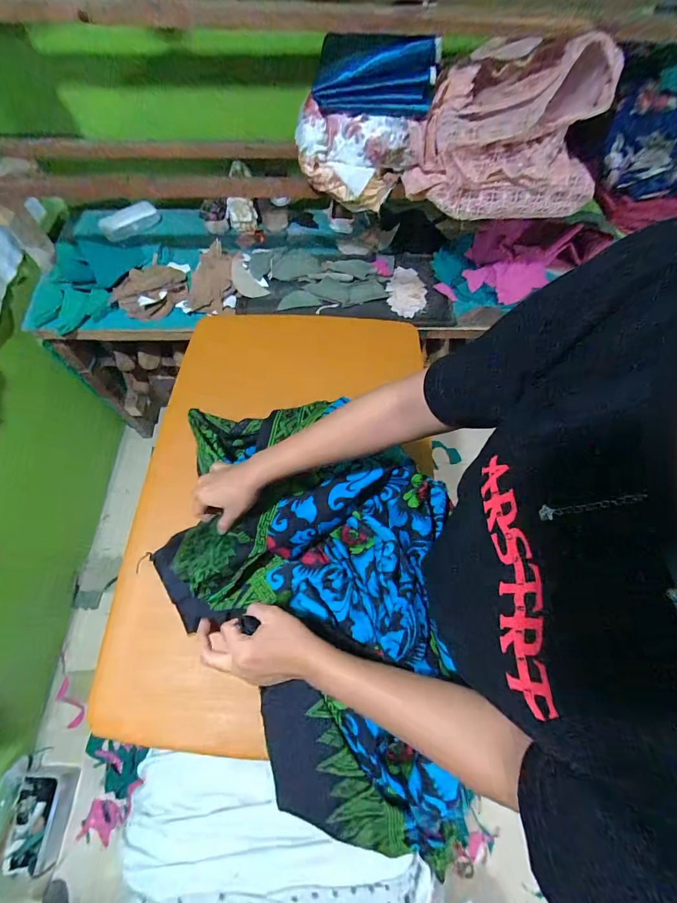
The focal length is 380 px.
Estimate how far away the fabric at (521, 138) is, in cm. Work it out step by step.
Edges: (402, 178), (593, 180)
Actual span ≈ 32.7 cm
Span in the image = √((593 - 402)² + (180 - 178)²) = 191 px
Depth = focal length · actual span / span in the image = 380 · 32.7 / 191 = 65.1 cm
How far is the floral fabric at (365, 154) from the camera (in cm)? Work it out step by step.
Edges: (294, 133), (417, 160)
Actual span ≈ 23.1 cm
Span in the image = √((417 - 294)² + (160 - 133)²) = 126 px
Depth = focal length · actual span / span in the image = 380 · 23.1 / 126 = 69.7 cm
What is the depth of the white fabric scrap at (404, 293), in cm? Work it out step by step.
Edges: (406, 268), (406, 319)
Actual span ≈ 12.7 cm
Span in the image = 319 - 268 = 51 px
Depth = focal length · actual span / span in the image = 380 · 12.7 / 51 = 94.6 cm
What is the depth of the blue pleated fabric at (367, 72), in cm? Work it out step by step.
Edges: (316, 73), (437, 78)
Actual span ≈ 18.9 cm
Span in the image = √((437 - 316)² + (78 - 73)²) = 121 px
Depth = focal length · actual span / span in the image = 380 · 18.9 / 121 = 59.4 cm
